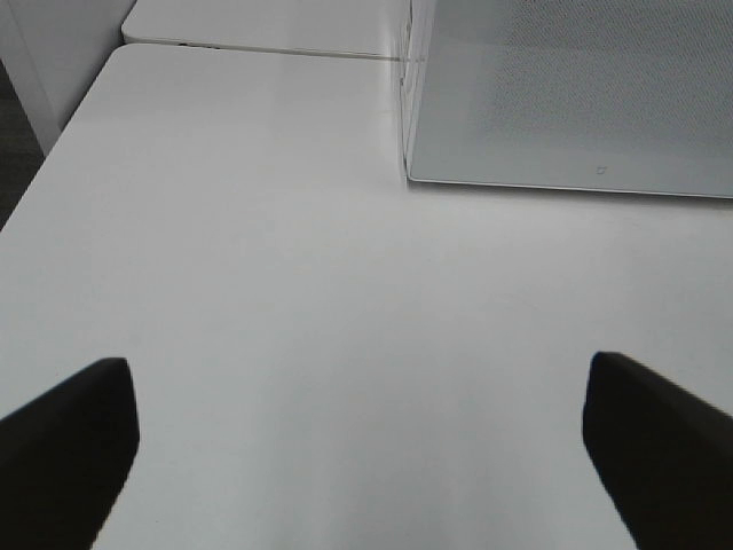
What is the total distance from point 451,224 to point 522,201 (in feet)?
0.244

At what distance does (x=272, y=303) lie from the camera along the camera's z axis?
1.411ft

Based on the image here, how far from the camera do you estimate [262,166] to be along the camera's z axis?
536 millimetres

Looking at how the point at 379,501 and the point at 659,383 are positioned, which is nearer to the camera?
the point at 659,383

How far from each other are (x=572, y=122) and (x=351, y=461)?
12.04 inches

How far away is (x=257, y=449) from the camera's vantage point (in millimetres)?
354

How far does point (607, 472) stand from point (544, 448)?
271mm

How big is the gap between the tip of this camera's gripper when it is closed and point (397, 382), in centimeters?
27.6

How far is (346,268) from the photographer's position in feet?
1.493

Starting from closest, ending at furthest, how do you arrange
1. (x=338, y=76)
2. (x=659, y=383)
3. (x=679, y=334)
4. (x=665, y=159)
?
(x=659, y=383), (x=679, y=334), (x=665, y=159), (x=338, y=76)

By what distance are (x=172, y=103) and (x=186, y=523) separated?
0.423 meters

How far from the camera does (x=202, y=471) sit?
0.344m

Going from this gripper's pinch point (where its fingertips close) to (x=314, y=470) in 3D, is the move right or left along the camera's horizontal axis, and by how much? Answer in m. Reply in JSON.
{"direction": "left", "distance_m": 0.030}

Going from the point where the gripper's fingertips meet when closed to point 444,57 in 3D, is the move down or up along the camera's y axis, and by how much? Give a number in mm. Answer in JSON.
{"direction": "up", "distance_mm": 170}

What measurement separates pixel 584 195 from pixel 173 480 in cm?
40.8

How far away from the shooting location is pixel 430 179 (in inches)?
19.58

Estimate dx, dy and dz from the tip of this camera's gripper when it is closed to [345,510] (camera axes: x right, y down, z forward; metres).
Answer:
(-0.011, 0.120, 0.212)

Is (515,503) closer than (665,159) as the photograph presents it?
Yes

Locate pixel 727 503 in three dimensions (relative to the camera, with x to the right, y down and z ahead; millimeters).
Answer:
(51, 36, 80)

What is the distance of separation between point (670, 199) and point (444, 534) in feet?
1.202

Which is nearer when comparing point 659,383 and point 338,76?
point 659,383

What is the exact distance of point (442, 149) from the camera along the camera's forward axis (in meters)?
0.470

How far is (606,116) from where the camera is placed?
0.446 m

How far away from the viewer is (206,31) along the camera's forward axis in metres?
0.696

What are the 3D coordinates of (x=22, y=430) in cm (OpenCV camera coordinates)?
(-5.2, 2.7, 8.7)

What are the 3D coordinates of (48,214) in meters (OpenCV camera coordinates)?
(-0.267, -0.030, 0.483)

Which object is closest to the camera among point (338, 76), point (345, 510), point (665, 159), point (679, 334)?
point (345, 510)
